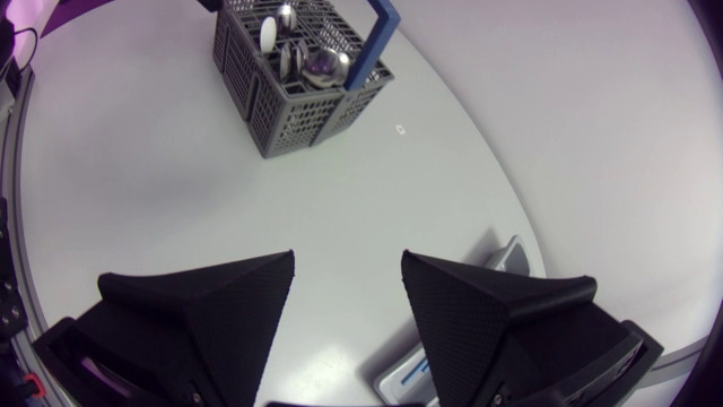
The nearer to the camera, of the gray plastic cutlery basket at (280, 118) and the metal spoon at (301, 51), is the metal spoon.
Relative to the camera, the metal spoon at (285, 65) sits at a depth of 19 centimetres.
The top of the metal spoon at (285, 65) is 15 centimetres above the tabletop.
